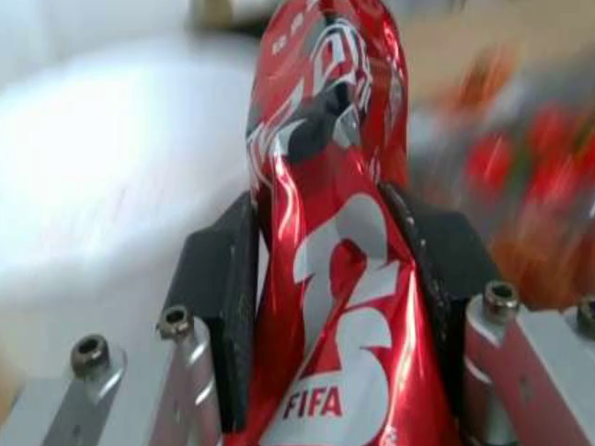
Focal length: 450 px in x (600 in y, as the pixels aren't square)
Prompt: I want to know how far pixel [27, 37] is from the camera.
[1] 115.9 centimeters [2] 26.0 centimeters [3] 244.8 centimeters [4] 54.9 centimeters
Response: [4]

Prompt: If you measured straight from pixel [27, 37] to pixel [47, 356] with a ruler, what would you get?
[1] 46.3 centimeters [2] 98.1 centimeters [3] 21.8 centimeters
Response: [1]

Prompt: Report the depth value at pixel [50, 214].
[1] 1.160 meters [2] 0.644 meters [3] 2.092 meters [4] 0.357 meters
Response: [4]

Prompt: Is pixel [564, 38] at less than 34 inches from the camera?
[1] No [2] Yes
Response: [2]

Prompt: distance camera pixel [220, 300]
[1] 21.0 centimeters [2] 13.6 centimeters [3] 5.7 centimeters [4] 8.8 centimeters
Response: [4]

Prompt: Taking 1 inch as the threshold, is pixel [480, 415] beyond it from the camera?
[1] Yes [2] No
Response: [1]

